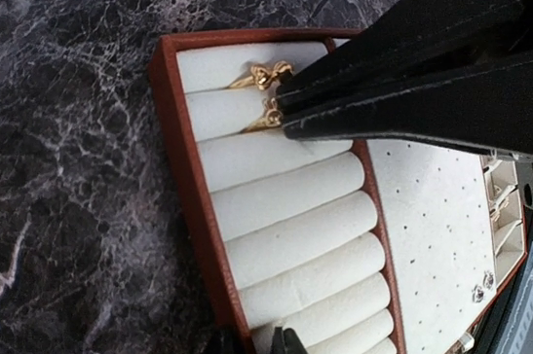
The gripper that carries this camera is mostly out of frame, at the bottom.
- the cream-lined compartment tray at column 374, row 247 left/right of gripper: right
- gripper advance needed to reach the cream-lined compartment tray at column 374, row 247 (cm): 2.4
